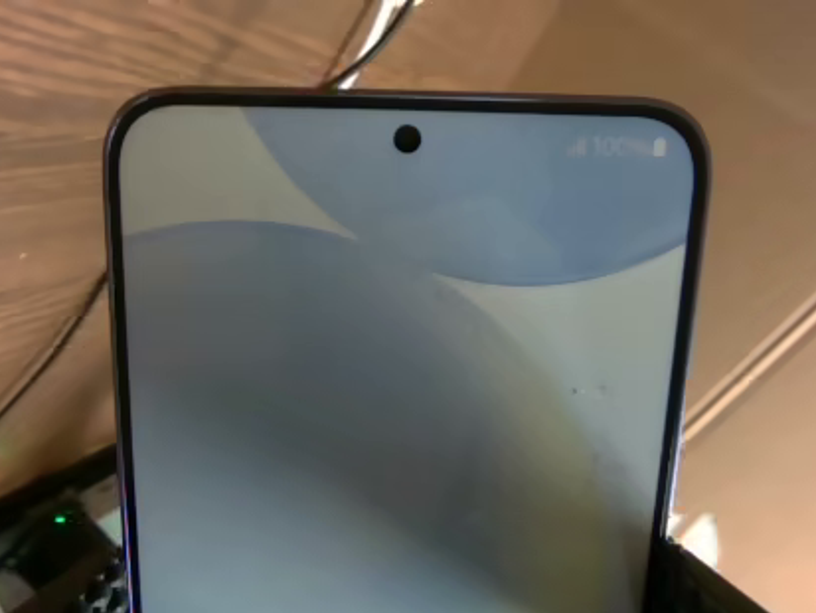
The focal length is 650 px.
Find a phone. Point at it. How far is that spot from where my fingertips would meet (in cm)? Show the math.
Where the fingertips would meet: at (364, 584), depth ≈ 9.5 cm
Phone: at (406, 260), depth ≈ 8.0 cm
Ahead = object depth - fingertip depth = 8.0 - 9.5 = -1.5 cm
Right of the fingertips ≈ 0.5 cm
Down from the fingertips ≈ -4.6 cm
Total distance = √(ahead² + right² + down²) = √((-1.5)² + 0.5² + (-4.6)²) = 4.9 cm
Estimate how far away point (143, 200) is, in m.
0.078
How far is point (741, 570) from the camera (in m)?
0.815
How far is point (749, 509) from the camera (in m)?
0.789
